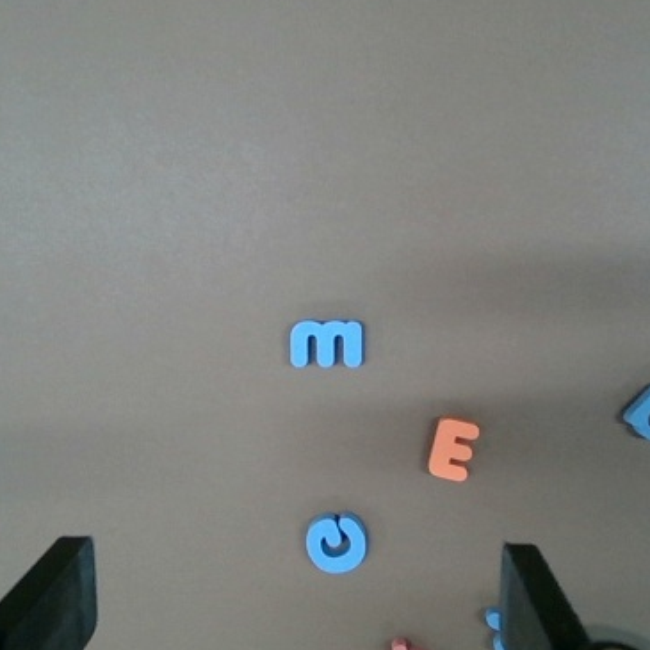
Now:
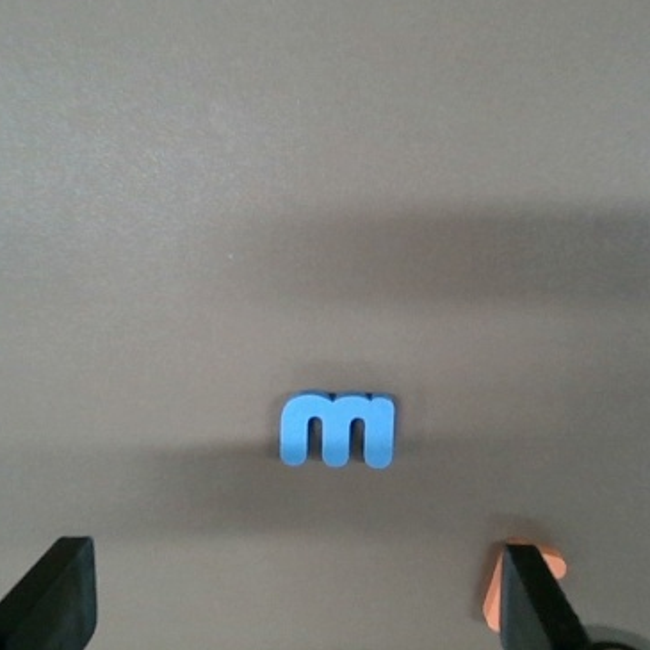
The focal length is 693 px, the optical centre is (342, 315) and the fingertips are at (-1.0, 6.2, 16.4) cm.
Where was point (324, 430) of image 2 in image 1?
[317, 343]
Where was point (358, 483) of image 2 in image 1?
[341, 379]
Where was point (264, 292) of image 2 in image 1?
[277, 257]
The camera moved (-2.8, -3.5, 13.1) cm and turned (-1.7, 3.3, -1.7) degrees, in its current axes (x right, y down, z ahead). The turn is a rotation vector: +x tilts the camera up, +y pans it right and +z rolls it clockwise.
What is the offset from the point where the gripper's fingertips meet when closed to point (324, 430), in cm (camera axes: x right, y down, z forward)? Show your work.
Same point in image 1: (317, 343)
Lens distortion: small
Without the rotation = (317, 343) rotated by (1.7, -3.3, 1.7) degrees = (276, 321)
Disparity in y = 321 - 430 = -109 px
Pixels from centre = 321 - 315 = 6 px
Depth = (focal length * move down - pixels from centre * move ahead) / disparity = (693 * (-3.5) - 6 * 13.1) / (-109) = (-2425.5 - 78.6) / (-109) = -2504.1 / (-109) = 23.0 cm
Right of the camera = (x - centre x) * depth / focal length = (324 - 342) * 23.0 / 693 = -0.6 cm
Down from the camera = (y - centre y) * depth / focal length = (430 - 315) * 23.0 / 693 = 3.8 cm
From the fingertips = (right, down, depth) - fingertips = (-0.6, 3.8, 23.0) - (-1.0, 6.2, 16.4) = (0.4, -2.4, 6.6) cm
Between the fingers? no
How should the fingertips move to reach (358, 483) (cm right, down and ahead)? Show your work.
Same point in image 1: (341, 379)
Lens distortion: small
Without the rotation = (341, 379) rotated by (1.7, -3.3, 1.7) degrees = (299, 358)
Disparity in y = 358 - 483 = -125 px
Pixels from centre = 358 - 315 = 43 px
Depth = (focal length * move down - pixels from centre * move ahead) / disparity = (693 * (-3.5) - 43 * 13.1) / (-125) = (-2425.5 - 563.3) / (-125) = -2988.8 / (-125) = 23.9 cm
Right of the camera = (x - centre x) * depth / focal length = (358 - 342) * 23.9 / 693 = 0.6 cm
Down from the camera = (y - centre y) * depth / focal length = (483 - 315) * 23.9 / 693 = 5.8 cm
From the fingertips = (right, down, depth) - fingertips = (0.6, 5.8, 23.9) - (-1.0, 6.2, 16.4) = (1.6, -0.4, 7.5) cm
Between the fingers? no
